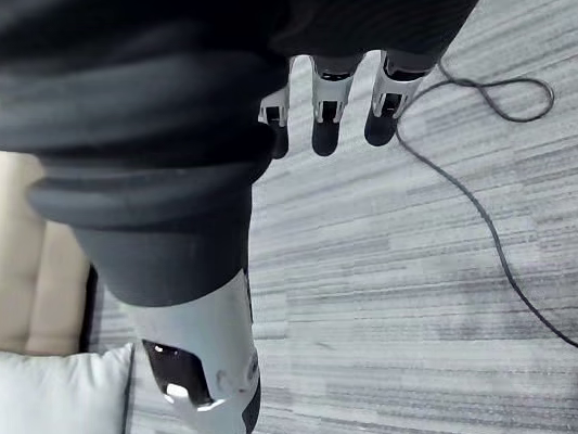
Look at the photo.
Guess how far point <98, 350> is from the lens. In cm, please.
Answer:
115.4 cm
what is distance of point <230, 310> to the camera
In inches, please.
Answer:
2.8 in
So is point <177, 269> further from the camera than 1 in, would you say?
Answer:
yep
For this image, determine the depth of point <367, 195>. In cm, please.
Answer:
71.5 cm
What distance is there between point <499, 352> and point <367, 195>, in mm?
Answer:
358 mm
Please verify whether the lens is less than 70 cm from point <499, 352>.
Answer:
yep
